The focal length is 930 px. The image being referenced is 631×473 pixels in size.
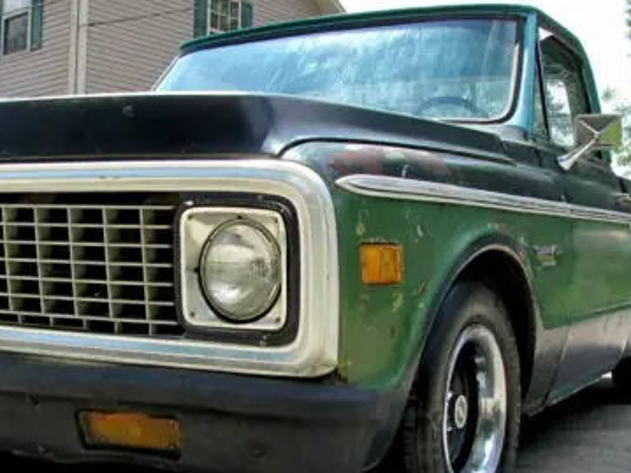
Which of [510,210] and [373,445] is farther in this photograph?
[510,210]

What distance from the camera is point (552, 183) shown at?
136 inches

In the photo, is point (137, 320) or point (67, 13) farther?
point (67, 13)

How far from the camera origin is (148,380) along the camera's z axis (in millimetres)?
2064

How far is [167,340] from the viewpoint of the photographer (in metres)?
2.11

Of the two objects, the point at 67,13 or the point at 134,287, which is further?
the point at 67,13

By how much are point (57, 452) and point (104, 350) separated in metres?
0.29

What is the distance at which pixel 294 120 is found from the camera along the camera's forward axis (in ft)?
7.17

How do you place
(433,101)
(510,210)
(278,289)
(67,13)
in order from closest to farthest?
(278,289), (510,210), (433,101), (67,13)

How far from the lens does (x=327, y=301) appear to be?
201 centimetres

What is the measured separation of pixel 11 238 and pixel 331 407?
0.96 m

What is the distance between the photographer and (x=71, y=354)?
2.19 meters

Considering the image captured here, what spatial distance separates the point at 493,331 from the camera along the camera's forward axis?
2855 millimetres

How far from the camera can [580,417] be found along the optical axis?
205 inches

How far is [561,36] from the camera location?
4.17 m

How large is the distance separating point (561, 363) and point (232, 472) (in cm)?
183

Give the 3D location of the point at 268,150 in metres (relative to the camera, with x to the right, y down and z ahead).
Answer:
(-0.11, -0.19, 2.10)

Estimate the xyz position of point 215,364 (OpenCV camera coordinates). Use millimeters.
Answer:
(-223, 286, 2056)

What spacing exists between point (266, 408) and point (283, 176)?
50 cm

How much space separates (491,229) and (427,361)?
0.52 m

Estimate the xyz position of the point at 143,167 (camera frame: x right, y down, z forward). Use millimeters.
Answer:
(-399, -159, 2149)

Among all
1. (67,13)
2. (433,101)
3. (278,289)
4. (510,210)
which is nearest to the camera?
(278,289)

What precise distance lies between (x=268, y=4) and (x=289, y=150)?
1631 centimetres
